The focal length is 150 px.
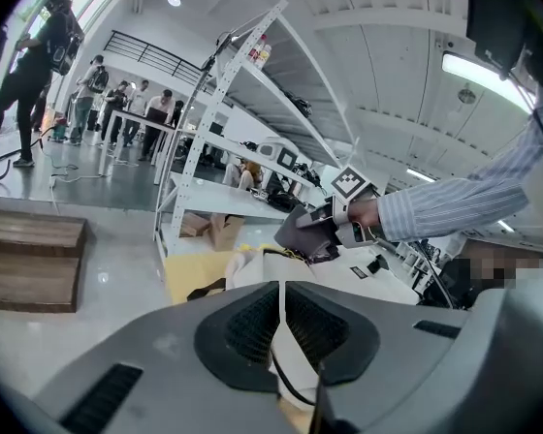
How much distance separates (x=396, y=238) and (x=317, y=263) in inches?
7.50

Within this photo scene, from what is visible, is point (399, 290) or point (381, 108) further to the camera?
point (381, 108)

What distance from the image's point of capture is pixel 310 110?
94.0cm

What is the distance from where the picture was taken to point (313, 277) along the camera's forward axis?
28.1 centimetres

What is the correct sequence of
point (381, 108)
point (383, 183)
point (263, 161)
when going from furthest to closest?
point (383, 183)
point (381, 108)
point (263, 161)

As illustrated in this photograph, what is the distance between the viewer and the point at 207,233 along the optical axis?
4.432ft

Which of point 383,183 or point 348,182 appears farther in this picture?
point 383,183

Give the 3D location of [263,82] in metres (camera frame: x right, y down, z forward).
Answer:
(-0.055, -0.736, 0.631)

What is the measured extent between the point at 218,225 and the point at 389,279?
45.52 inches

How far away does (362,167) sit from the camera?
450.2cm

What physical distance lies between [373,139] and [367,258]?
414.0 centimetres

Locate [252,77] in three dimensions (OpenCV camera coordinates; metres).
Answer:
(-0.116, -0.772, 0.624)

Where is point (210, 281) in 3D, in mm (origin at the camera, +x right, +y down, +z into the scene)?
(-123, 131, 275)

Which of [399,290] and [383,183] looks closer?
[399,290]

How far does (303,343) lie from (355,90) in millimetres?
3211

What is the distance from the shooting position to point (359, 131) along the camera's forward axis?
2.969 m

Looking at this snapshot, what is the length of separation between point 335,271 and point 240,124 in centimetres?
579.6

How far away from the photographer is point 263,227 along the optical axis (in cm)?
216.3

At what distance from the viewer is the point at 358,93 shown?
6.080ft

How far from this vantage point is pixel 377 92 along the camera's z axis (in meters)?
1.577

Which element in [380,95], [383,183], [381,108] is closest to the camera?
[380,95]

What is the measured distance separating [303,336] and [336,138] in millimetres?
2479

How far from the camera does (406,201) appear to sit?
0.668ft
